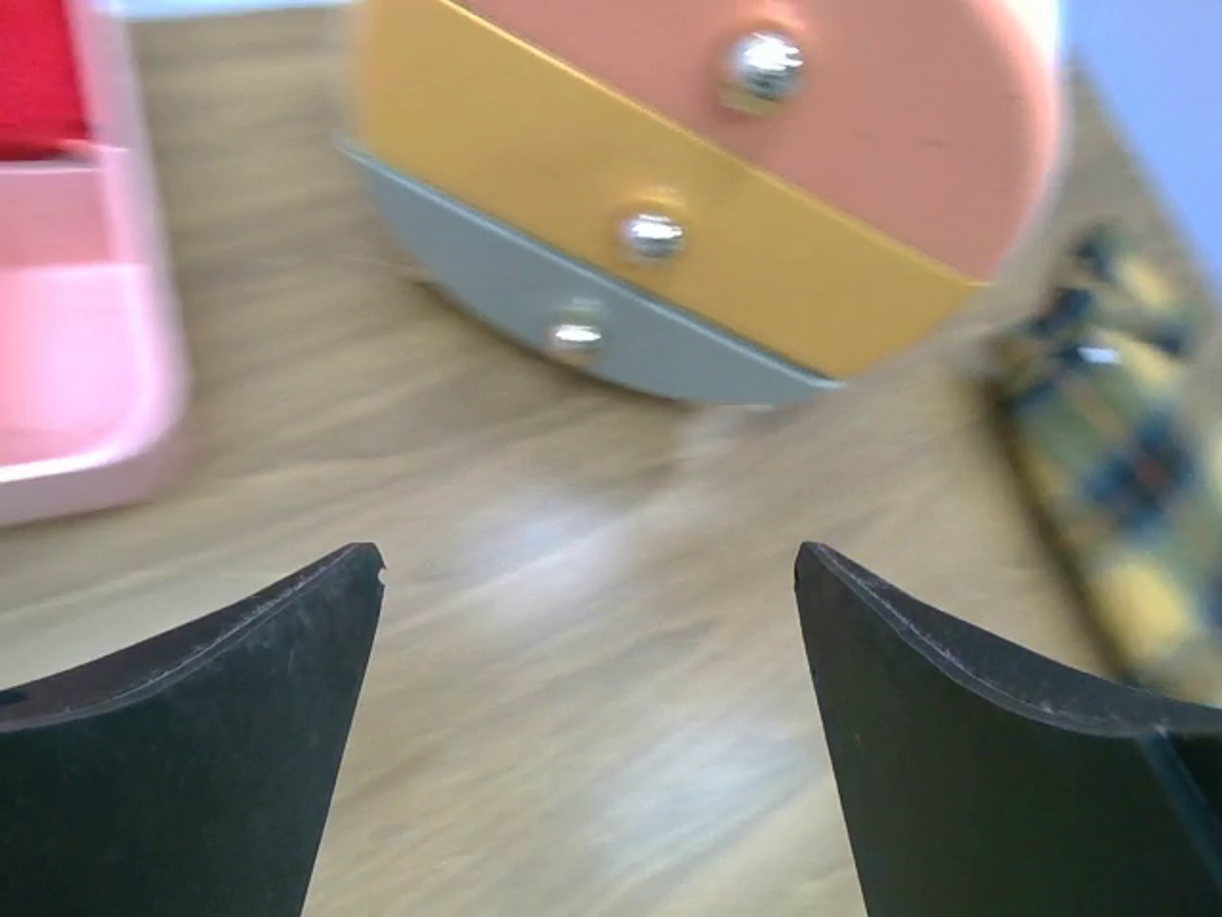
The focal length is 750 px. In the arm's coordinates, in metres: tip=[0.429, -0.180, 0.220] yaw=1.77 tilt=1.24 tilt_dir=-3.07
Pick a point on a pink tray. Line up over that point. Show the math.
Pink tray: pixel (90, 335)
Going straight down, the gripper lands at: (440, 656)
Offset right in the picture ≈ -0.153 m
Offset up in the picture ≈ 0.122 m
Picture right, in the arm's axes = (cos(yaw), sin(yaw)) = (cos(1.77), sin(1.77)) = (-0.198, 0.980)
Picture up, in the arm's axes = (-sin(yaw), cos(yaw)) = (-0.980, -0.198)
Move = offset right × picture right + offset up × picture up = -0.153 × (-0.198, 0.980) + 0.122 × (-0.980, -0.198) = (-0.089, -0.174) m
New position = tip + move = (0.429, -0.180) + (-0.089, -0.174) = (0.340, -0.354) m
Length of the move = √((-0.089)² + (-0.174)²) = 0.195 m
Already lined up (within 0.02 m)? 0.195 ≥ 0.02, so no
